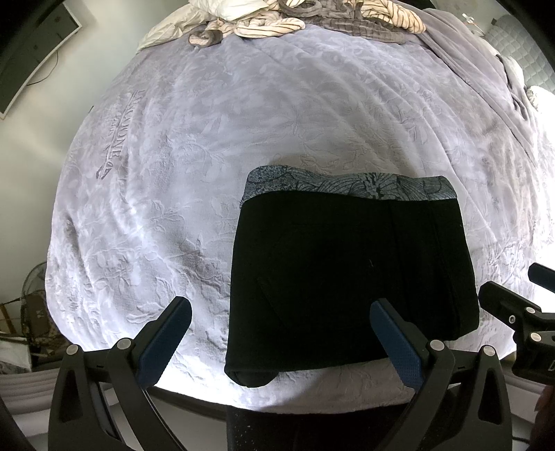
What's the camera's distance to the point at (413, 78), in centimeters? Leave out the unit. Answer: 30.9
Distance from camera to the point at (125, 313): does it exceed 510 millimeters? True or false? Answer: False
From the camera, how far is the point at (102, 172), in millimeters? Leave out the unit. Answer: 311
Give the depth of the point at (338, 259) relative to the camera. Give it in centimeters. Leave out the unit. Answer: 18.9
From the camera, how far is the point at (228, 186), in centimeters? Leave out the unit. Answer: 28.1
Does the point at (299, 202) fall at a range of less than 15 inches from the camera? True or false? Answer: True
